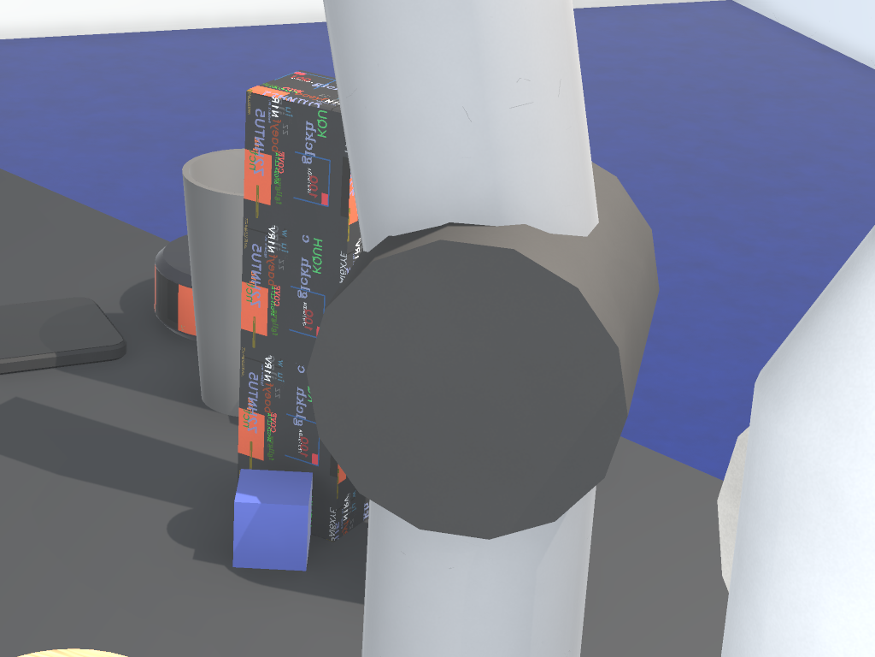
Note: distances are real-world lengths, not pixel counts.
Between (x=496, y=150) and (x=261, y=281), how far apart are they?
299mm

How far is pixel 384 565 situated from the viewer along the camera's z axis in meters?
0.658

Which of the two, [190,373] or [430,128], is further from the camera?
[190,373]

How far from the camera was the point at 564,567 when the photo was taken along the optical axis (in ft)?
2.142

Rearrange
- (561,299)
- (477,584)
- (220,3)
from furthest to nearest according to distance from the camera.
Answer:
(220,3), (477,584), (561,299)

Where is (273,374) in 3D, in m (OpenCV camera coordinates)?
(-0.068, 0.019, 0.890)

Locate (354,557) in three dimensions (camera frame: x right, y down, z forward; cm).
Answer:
(-3.5, 9.5, 89.1)

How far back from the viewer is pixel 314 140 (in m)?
0.842

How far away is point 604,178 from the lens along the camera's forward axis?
0.668m

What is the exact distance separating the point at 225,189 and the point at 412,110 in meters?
0.436

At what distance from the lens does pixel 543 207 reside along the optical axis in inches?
23.78

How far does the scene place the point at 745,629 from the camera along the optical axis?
1.638 ft

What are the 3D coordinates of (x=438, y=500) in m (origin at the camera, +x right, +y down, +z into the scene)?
(0.000, 0.049, 0.617)

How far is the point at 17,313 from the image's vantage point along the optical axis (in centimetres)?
108.8

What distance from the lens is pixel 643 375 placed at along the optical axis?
9.349ft

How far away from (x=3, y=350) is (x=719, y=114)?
305.3 cm

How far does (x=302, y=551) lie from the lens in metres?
0.875

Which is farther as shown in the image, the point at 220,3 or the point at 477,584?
the point at 220,3

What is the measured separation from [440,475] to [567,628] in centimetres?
8.2

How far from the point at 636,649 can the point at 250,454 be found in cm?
18.7

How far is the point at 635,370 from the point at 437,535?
0.257ft

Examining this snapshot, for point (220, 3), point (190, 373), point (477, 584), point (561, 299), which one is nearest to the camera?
point (561, 299)
